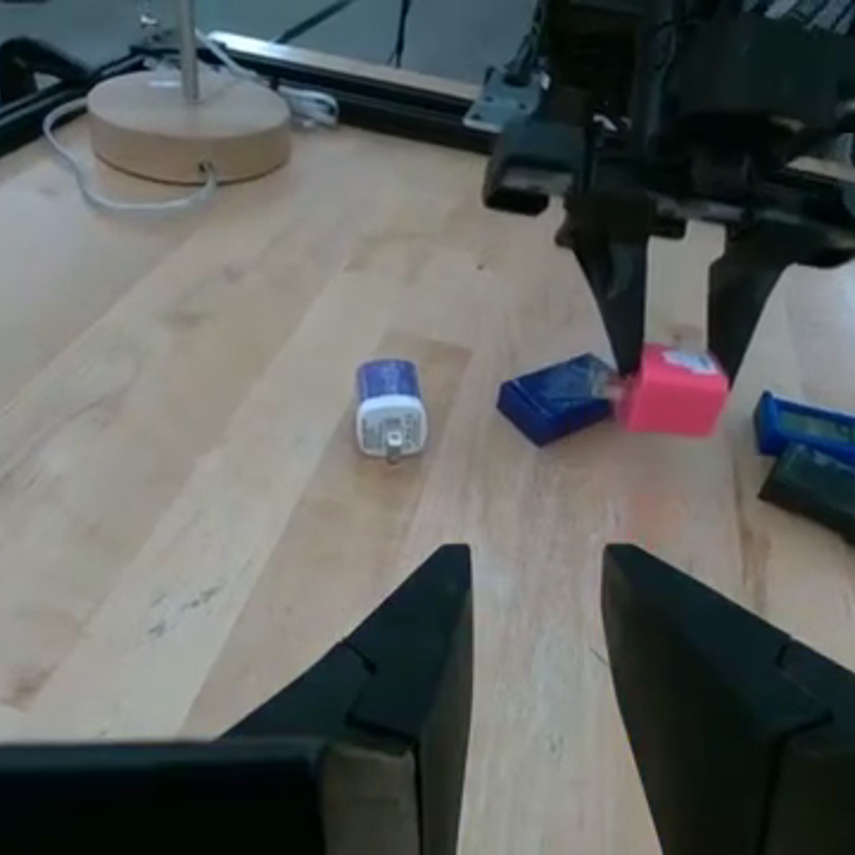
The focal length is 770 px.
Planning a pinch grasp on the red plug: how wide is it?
4.4 cm
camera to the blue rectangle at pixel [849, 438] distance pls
37.8 cm
